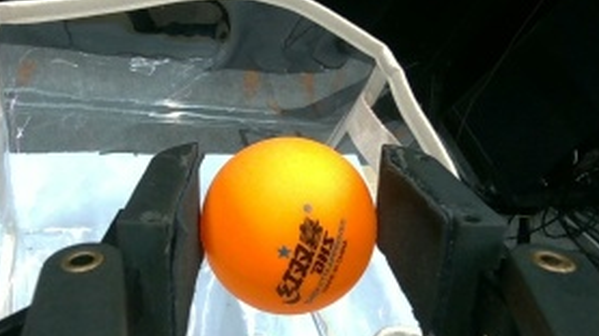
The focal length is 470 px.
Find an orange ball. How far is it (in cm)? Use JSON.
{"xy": [289, 225], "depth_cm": 7.5}
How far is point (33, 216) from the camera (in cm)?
35.9
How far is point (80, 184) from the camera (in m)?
0.386
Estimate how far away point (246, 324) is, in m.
0.362
